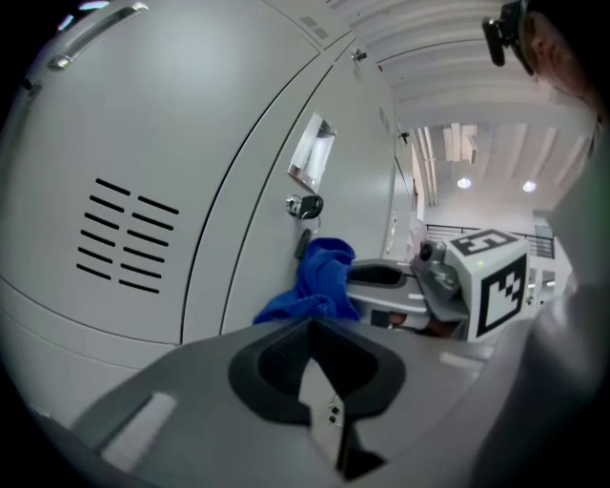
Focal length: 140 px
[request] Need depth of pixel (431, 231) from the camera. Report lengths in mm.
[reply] 4865
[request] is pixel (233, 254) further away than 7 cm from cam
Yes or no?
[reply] Yes
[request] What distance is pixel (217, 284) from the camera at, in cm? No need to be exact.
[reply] 10
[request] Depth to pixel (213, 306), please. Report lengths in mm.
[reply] 97
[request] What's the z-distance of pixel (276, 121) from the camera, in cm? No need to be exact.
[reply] 11
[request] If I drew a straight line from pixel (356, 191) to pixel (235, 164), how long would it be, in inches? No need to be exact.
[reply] 7
